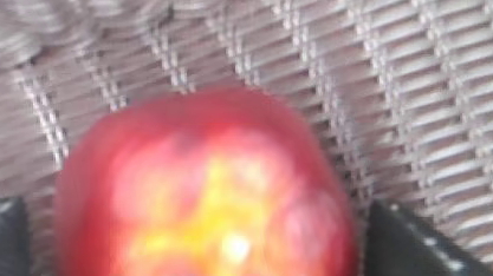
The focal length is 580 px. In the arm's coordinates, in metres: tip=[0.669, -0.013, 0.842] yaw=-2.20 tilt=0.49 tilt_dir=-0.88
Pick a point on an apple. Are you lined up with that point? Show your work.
Apple: pixel (164, 274)
Going straight down, the gripper lands at: (195, 237)
Gap right in the image ≈ -0.009 m
Gap up in the image ≈ -0.003 m
Image right, in the arm's axes = (cos(yaw), sin(yaw)) = (cos(-2.20), sin(-2.20)) = (-0.589, -0.808)
Image up, in the arm's axes = (-sin(yaw), cos(yaw)) = (0.808, -0.589)
Move = gap right · image right + gap up · image up = -0.009 · (-0.589, -0.808) + (-0.003) · (0.808, -0.589) = (0.003, 0.009) m
Target = tip + move = (0.669, -0.013) + (0.003, 0.009) = (0.672, -0.004) m
Length of the move = √(0.003² + 0.009²) = 0.009 m
Lined up (within 0.02 m)? 0.009 < 0.02, so yes
